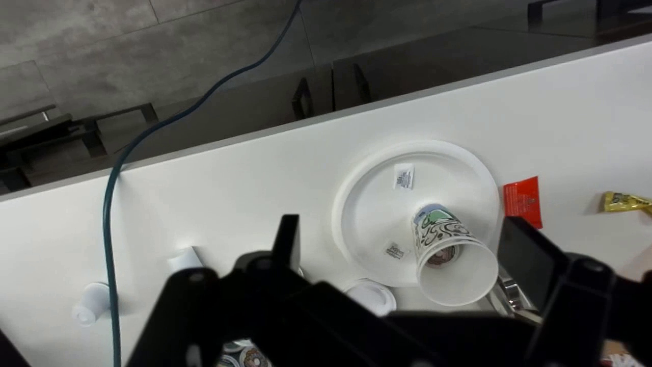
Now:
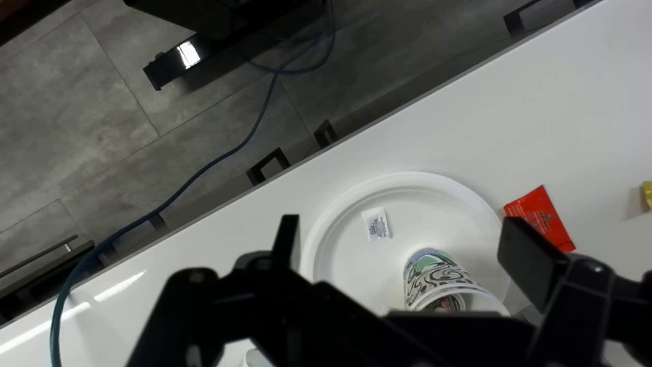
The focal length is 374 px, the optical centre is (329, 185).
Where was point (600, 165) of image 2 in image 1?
[582, 171]
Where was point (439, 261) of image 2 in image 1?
[449, 216]
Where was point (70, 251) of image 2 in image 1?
[48, 120]
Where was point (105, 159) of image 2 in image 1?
[93, 31]
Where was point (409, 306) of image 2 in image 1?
[425, 246]
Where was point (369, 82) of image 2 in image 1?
[384, 27]
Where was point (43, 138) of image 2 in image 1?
out of view
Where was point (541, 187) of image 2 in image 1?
[535, 177]
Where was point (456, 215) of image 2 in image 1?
[467, 184]
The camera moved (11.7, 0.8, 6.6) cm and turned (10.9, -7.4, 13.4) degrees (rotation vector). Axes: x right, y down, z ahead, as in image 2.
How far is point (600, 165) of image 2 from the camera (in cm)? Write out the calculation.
Match in image 1: (582, 171)
Lens distortion: small
Corrected for the turn = (582, 171) rotated by (-10.9, 7.4, -13.4) degrees = (655, 174)
Shift in x = 655 - 600 = 55 px
Pixels from centre = 655 - 329 = 326 px
Depth = (focal length * move right - pixels from centre * move ahead) / shift = (374 * 11.7 - 326 * 6.6) / 55 = (4375.8 - 2151.6) / 55 = 2224.2 / 55 = 40.4 cm
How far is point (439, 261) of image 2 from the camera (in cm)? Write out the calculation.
Match in image 1: (449, 216)
Lens distortion: small
Corrected for the turn = (449, 216) rotated by (-10.9, 7.4, -13.4) degrees = (522, 255)
Shift in x = 522 - 439 = 83 px
Pixels from centre = 522 - 329 = 193 px
Depth = (focal length * move right - pixels from centre * move ahead) / shift = (374 * 11.7 - 193 * 6.6) / 83 = (4375.8 - 1273.8) / 83 = 3102 / 83 = 37.4 cm
